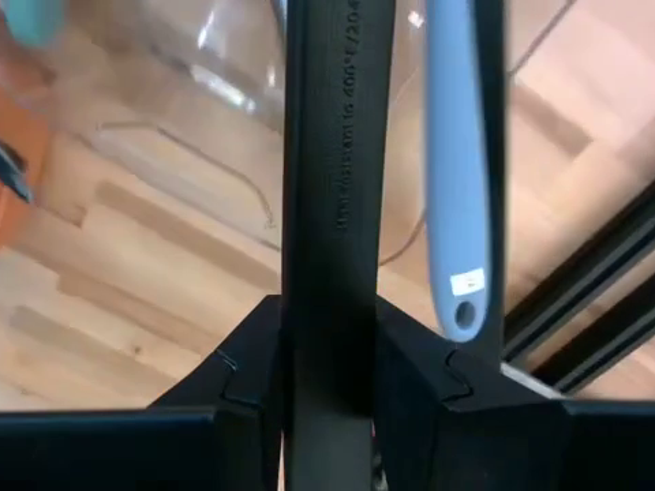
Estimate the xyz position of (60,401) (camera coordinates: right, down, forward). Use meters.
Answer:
(-0.228, 0.134, 0.358)

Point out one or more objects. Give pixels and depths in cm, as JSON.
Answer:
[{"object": "grey spatula", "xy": [450, 162], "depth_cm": 15.8}, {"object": "black frame rail", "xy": [629, 259], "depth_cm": 28.2}]

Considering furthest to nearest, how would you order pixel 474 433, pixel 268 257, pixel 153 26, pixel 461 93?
pixel 268 257
pixel 153 26
pixel 461 93
pixel 474 433

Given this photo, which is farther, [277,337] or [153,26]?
[153,26]

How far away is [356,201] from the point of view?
8.3 cm

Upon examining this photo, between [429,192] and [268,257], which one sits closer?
[429,192]

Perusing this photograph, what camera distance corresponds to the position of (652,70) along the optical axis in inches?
9.77

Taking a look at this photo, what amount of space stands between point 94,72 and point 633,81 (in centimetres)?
29.4

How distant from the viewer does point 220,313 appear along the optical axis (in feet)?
1.04

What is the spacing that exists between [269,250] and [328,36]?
22.6 centimetres

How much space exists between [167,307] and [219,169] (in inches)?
4.52

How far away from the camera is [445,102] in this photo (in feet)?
0.51

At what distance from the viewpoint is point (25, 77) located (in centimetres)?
23.5

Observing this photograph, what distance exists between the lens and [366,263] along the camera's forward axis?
0.09 metres

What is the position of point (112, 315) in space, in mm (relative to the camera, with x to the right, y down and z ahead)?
(-160, 52, 316)

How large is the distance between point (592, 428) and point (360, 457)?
2.52 inches

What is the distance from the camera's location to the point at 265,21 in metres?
0.23

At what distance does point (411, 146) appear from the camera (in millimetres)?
264
